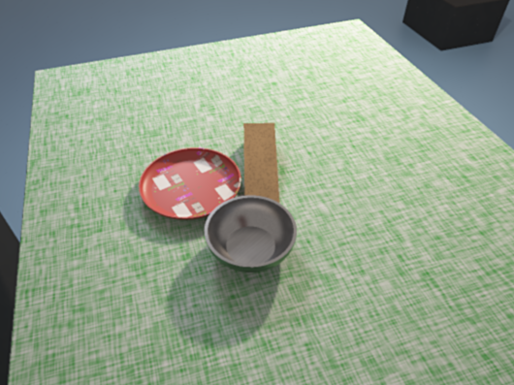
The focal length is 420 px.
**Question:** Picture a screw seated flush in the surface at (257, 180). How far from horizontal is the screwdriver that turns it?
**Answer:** 75 degrees

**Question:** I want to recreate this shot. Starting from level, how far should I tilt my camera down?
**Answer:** 45 degrees

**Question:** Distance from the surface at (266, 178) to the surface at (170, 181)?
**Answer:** 143 millimetres

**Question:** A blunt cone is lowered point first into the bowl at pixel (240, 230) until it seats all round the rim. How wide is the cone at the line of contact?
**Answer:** 106 millimetres

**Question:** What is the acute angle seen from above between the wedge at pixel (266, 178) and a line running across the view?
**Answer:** 88 degrees

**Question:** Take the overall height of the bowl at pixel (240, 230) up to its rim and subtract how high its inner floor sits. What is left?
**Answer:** 34 millimetres

